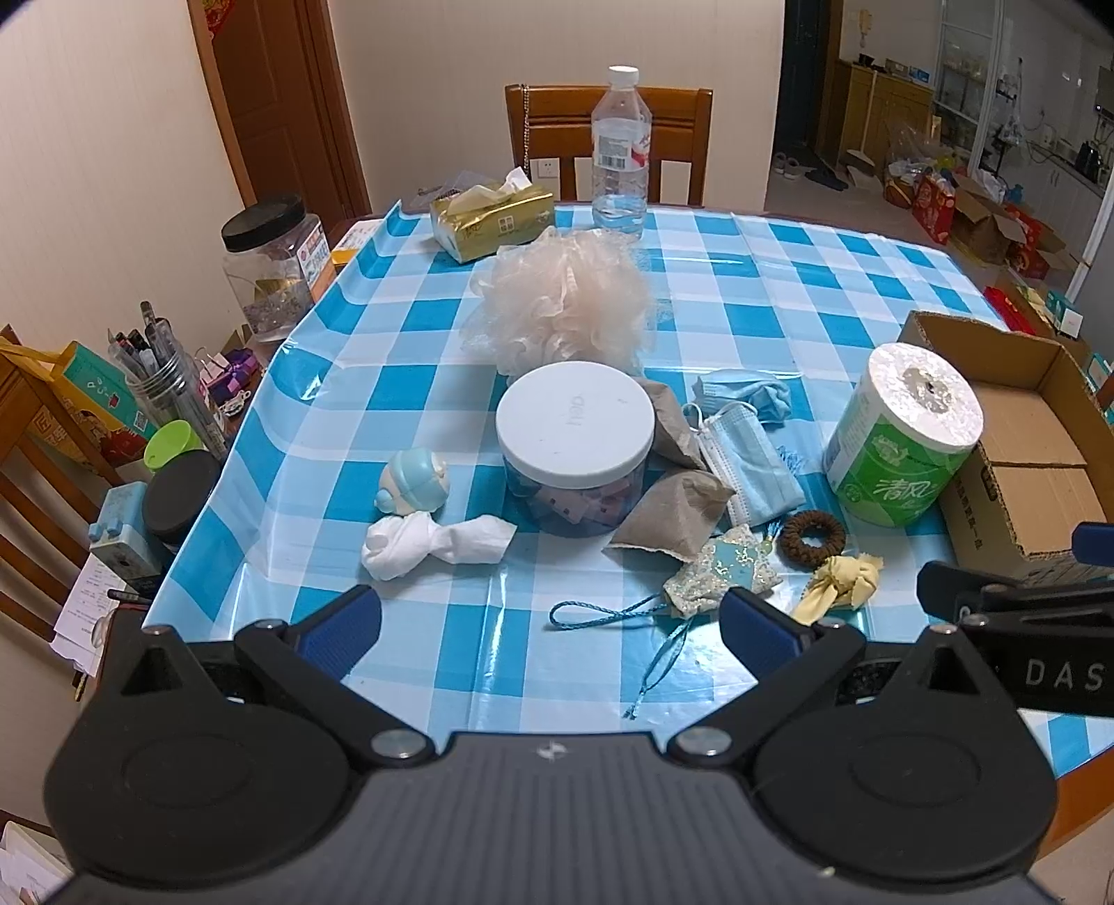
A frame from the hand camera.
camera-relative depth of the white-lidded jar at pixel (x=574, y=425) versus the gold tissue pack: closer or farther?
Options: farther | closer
closer
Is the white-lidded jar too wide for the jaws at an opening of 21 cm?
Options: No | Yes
No
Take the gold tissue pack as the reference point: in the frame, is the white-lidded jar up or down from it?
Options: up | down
down
